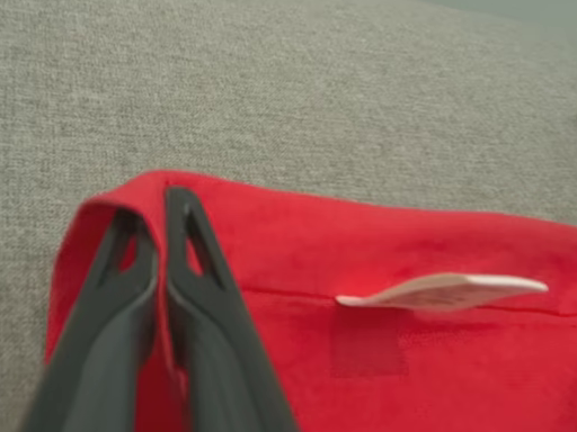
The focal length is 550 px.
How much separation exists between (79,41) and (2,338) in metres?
0.106

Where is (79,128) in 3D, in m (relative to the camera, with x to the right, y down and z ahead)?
(-0.058, -0.024, 0.148)

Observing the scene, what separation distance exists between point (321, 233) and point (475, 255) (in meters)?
0.051

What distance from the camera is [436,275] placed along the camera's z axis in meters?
0.161

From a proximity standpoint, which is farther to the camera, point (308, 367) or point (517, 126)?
point (517, 126)

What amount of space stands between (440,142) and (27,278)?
157mm

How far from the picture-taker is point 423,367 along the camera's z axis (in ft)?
0.508

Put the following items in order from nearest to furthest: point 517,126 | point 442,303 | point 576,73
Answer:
point 442,303 < point 517,126 < point 576,73

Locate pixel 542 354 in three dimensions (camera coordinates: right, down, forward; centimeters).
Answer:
(6.8, 3.8, 17.5)

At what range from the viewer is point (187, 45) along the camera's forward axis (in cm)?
19.3

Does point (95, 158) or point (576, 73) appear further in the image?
point (576, 73)

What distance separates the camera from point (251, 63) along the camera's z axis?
203mm

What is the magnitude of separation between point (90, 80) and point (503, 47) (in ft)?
0.709

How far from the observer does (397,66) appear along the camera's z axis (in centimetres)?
24.4

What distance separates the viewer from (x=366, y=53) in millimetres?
239

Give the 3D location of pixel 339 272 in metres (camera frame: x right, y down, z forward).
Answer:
(0.013, 0.015, 0.156)

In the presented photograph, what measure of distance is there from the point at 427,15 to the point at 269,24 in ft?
0.323

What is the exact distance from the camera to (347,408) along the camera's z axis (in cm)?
13.8

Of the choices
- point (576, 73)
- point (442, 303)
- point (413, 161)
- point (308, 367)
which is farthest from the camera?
point (576, 73)

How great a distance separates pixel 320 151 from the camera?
7.37 inches

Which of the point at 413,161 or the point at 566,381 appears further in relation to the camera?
the point at 413,161

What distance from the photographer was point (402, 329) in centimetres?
15.8

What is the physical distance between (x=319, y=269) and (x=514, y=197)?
9.7 centimetres
